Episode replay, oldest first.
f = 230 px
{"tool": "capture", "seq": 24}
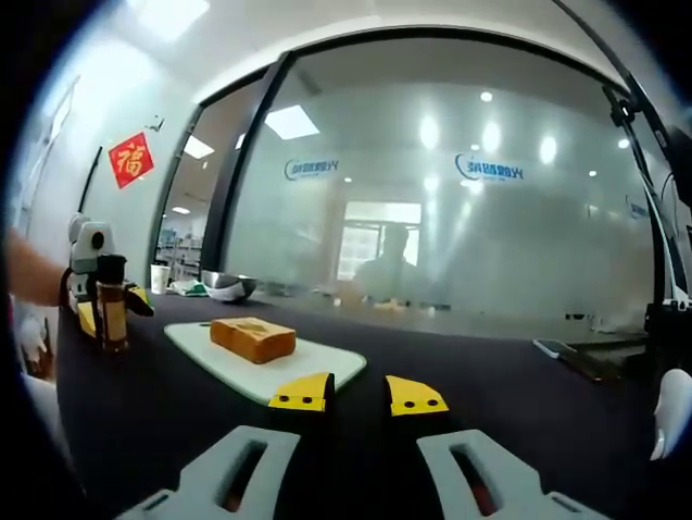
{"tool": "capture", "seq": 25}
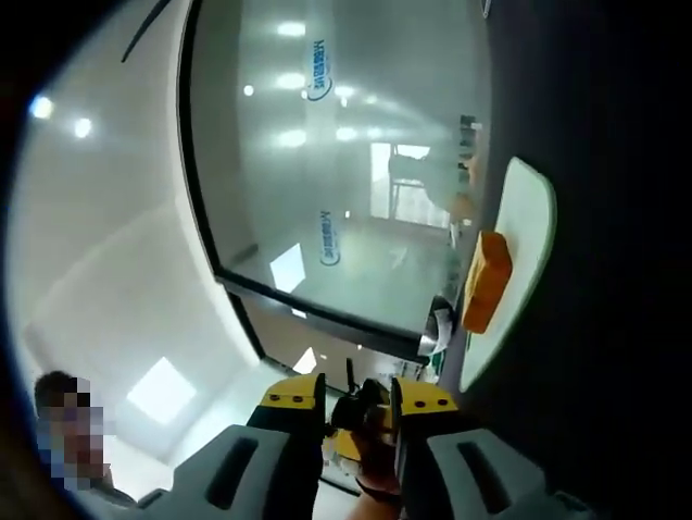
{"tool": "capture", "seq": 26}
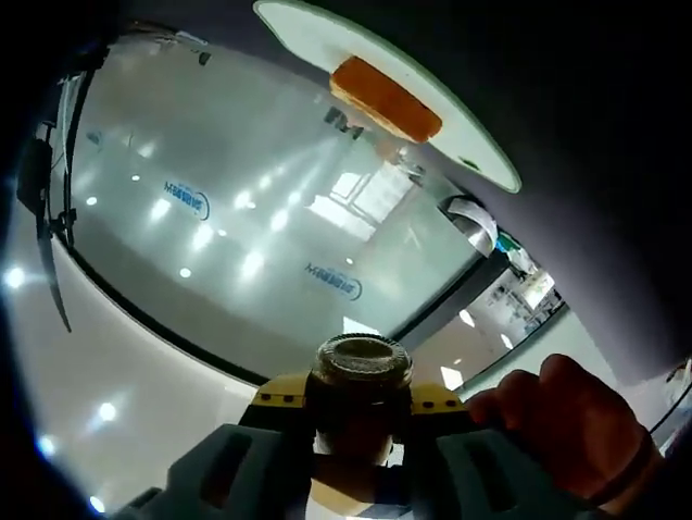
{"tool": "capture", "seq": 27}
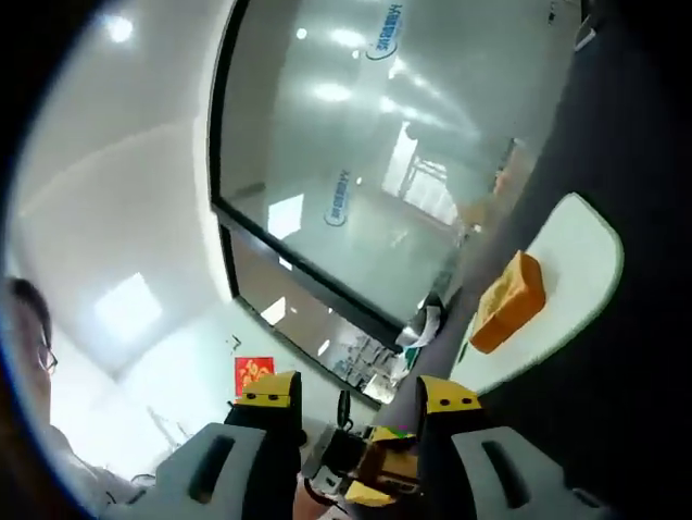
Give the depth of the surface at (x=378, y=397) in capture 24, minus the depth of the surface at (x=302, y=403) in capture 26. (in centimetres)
13.5
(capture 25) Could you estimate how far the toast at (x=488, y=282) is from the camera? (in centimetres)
20.7
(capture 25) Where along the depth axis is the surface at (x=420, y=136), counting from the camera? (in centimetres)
57.8
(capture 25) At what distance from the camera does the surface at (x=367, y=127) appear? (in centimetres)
63.1
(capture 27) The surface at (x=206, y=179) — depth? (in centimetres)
124.4
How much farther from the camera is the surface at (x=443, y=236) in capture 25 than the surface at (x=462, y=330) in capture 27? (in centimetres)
30.2
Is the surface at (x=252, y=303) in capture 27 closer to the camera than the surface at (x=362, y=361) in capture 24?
no
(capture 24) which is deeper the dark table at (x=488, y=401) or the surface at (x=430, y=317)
surface at (x=430, y=317)
